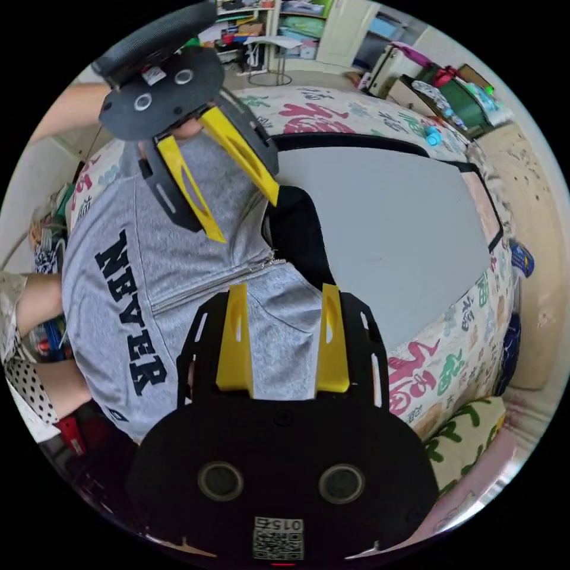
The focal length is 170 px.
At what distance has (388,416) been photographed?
0.138 feet

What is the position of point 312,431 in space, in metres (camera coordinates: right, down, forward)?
(0.008, 0.044, 0.040)

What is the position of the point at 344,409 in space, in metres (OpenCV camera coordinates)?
(0.020, 0.041, 0.046)

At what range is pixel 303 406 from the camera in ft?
0.15

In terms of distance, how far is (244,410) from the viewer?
0.150ft

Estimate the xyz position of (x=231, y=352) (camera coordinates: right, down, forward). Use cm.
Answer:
(-2.5, 2.9, 7.2)

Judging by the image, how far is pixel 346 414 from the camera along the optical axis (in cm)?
4.4

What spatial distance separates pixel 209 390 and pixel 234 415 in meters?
0.02

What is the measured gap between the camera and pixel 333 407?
47 millimetres

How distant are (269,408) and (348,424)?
27 mm

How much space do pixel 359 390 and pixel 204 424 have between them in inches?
2.32

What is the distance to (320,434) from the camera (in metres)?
0.04

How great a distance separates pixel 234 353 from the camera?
0.07m

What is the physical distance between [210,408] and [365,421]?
0.05 metres

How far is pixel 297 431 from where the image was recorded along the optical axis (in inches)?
1.59

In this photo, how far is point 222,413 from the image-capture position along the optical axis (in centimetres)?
4.4
